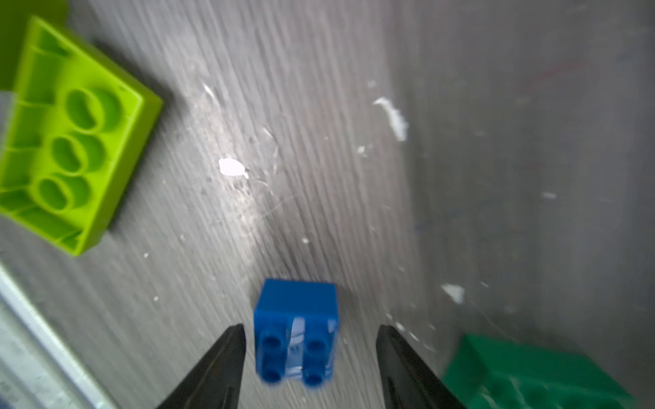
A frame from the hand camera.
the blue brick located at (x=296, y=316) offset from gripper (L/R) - left 0.008 m
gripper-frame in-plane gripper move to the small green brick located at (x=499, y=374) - right 0.074 m and down 0.010 m
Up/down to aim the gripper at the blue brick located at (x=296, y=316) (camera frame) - up
